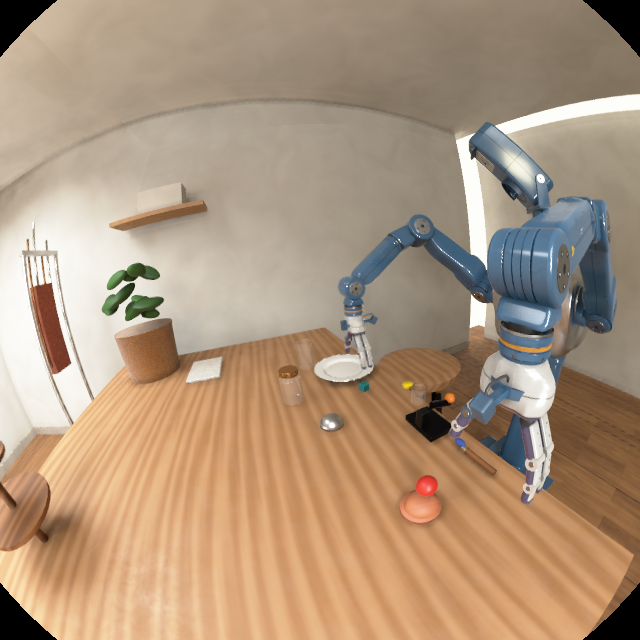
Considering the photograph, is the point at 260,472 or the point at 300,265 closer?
the point at 260,472

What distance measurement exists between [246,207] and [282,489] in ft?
5.911

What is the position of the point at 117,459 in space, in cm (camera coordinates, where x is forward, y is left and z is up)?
(52.9, 65.7, -45.2)

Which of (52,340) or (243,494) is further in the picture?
(52,340)

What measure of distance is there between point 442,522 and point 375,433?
33.8cm

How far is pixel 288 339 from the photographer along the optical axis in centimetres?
155.7

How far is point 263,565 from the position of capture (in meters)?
0.294

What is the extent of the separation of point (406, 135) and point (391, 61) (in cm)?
98.2

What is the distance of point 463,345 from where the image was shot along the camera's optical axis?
2.738m

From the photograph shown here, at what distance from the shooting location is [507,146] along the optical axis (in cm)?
44.4

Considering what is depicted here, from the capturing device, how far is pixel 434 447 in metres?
0.556

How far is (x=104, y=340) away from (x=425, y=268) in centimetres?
303.9

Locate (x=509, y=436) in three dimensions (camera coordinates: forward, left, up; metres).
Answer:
(0.824, -0.869, -0.534)

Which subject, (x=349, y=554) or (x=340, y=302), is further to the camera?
(x=340, y=302)

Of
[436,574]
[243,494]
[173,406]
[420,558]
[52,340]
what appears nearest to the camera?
[436,574]

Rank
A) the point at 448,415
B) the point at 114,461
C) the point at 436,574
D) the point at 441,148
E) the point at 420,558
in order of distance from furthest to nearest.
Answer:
the point at 441,148 → the point at 448,415 → the point at 114,461 → the point at 420,558 → the point at 436,574

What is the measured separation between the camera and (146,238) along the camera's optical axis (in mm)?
1503

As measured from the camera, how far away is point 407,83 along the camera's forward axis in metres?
1.288

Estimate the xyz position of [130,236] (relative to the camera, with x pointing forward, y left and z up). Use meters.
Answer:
(1.452, 1.452, 0.640)

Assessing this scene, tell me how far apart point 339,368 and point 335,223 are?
1.322m

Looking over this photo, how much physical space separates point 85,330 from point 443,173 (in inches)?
149.34

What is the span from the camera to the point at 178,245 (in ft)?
5.258

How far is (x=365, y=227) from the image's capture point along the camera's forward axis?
6.657ft
